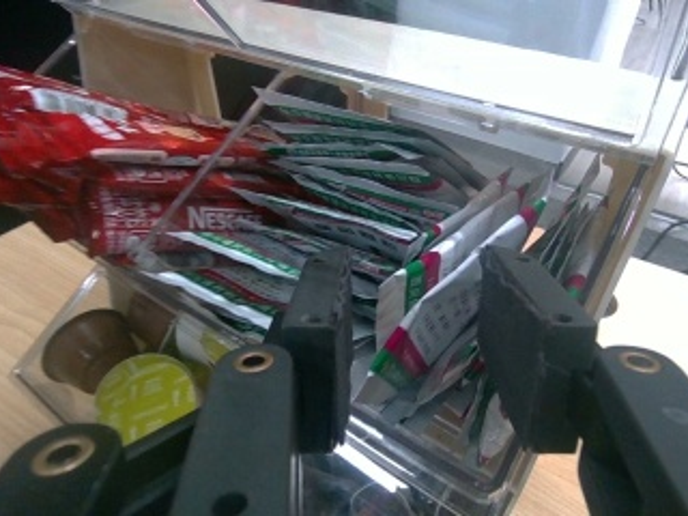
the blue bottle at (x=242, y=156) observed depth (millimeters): not in frame
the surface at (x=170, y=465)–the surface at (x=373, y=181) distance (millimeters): 120
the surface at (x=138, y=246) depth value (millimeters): 161
